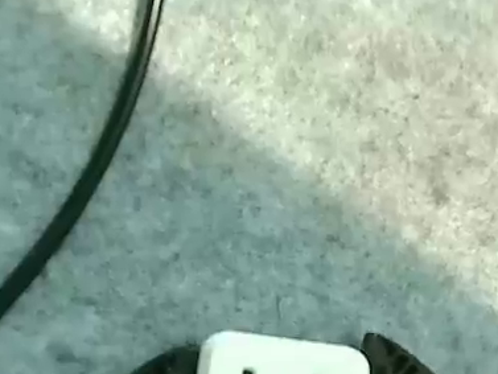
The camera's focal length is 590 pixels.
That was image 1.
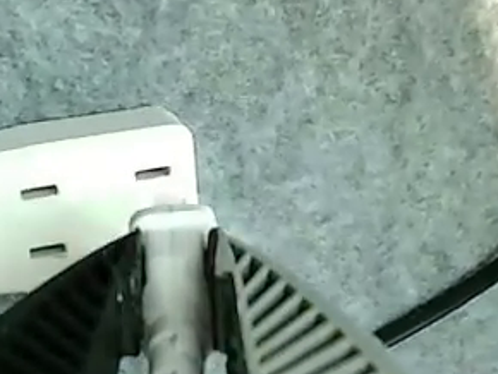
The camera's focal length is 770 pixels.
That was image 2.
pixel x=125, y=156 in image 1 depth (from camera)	14 centimeters
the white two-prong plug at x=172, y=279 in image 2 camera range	13 centimeters
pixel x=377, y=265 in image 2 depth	21 centimeters
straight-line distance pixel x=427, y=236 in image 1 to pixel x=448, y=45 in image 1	5 centimeters
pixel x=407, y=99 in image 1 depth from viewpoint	16 centimeters
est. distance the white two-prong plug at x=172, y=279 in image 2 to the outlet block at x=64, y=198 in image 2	3 centimeters
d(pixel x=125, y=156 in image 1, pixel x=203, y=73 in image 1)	3 centimeters
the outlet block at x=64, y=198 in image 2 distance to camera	15 centimeters
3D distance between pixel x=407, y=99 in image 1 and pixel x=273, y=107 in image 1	4 centimeters
